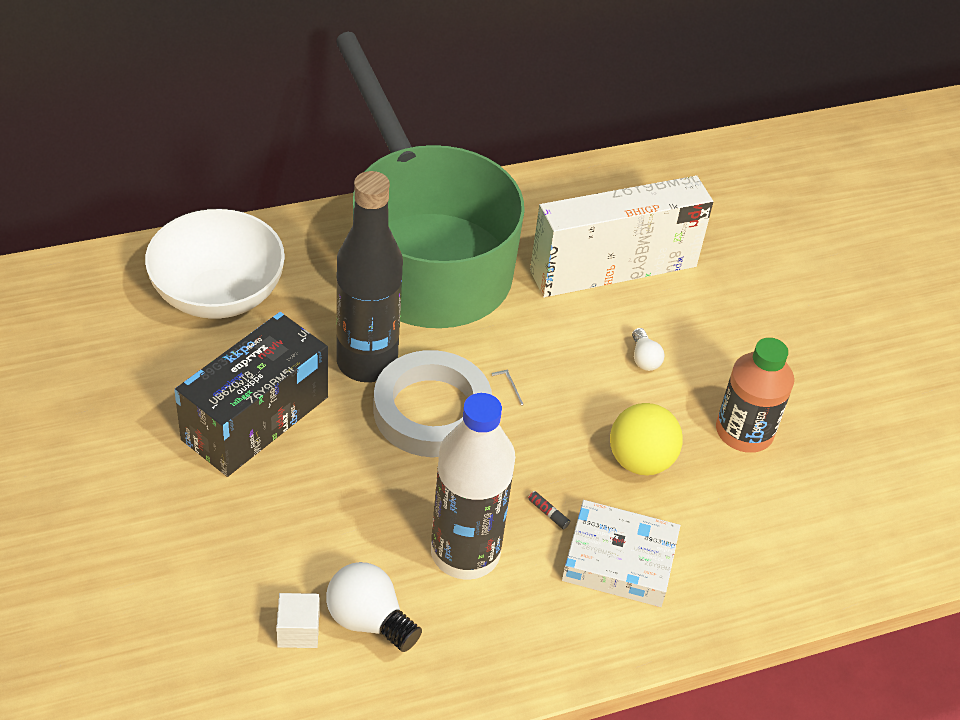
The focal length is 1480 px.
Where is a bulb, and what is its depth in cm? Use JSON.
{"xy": [370, 604], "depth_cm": 121.0}
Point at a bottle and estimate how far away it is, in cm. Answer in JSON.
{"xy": [368, 285], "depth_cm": 132.6}
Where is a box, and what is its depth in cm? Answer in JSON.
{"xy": [621, 553], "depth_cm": 128.8}
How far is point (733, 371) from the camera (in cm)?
136.4
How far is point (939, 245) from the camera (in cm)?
161.7
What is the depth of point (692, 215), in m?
1.500
